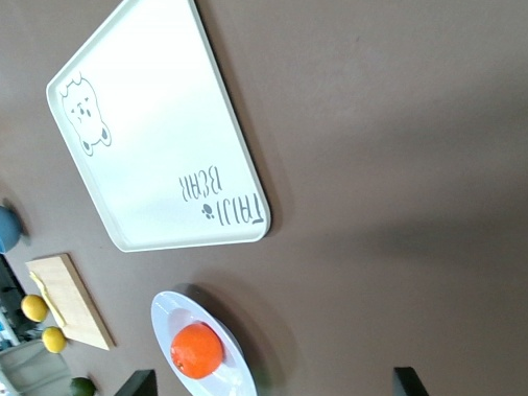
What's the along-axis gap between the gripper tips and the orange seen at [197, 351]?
36.1 cm
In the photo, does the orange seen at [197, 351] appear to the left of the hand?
yes
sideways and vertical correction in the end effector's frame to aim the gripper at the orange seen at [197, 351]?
12.7 cm to the left, then 14.8 cm down
